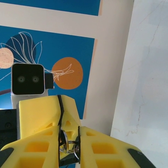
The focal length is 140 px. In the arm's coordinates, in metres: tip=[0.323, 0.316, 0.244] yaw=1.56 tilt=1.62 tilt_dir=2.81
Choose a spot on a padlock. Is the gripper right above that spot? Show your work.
Padlock: at (67, 142)
Where the gripper would land: (70, 133)
Offset right in the image ≈ -0.011 m
Offset up in the image ≈ 0.006 m (measured parallel to the ground, though from here the point appears below the landing spot)
Image right, in the arm's axes = (cos(yaw), sin(yaw)) = (cos(1.56), sin(1.56)) = (0.011, 1.000)
Image up, in the arm's axes = (-sin(yaw), cos(yaw)) = (-1.000, 0.011)
Move = offset right × image right + offset up × image up = -0.011 × (0.011, 1.000) + 0.006 × (-1.000, 0.011) = (-0.006, -0.011) m
New position = tip + move = (0.323, 0.316) + (-0.006, -0.011) = (0.317, 0.305) m
Distance to move = √((-0.006)² + (-0.011)²) = 0.013 m
Lined up (within 0.02 m)? 0.013 < 0.02, so yes
